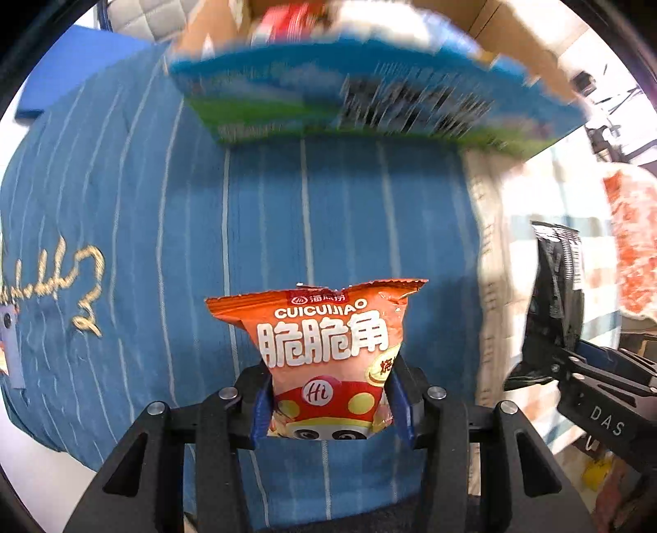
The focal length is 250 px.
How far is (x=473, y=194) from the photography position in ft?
0.623

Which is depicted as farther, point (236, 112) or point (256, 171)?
point (256, 171)

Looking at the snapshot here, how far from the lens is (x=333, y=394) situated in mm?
86

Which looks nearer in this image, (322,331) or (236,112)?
(322,331)

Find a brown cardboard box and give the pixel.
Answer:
(513,29)

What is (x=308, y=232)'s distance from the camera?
0.181 metres

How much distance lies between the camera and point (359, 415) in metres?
0.088

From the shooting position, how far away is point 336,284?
180 mm

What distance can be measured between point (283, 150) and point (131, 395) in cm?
26.6

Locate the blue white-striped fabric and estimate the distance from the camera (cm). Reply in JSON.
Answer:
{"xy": [164, 229], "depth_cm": 17.7}

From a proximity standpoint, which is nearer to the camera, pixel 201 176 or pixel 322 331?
pixel 322 331

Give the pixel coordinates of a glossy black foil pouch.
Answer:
(558,279)

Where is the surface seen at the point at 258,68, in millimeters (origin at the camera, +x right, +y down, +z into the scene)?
(-44, -125, 109)

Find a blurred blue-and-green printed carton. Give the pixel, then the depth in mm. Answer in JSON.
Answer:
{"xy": [349, 94], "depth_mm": 143}

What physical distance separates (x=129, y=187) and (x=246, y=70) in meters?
0.163

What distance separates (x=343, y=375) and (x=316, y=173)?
0.499ft

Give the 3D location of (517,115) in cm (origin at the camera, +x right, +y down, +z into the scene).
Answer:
(16.0, -13.7, 13.6)

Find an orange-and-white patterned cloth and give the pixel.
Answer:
[632,245]

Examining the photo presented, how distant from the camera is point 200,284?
0.576 ft

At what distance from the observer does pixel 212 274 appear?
0.176 m

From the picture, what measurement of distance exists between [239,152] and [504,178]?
0.801ft

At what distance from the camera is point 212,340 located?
0.174m
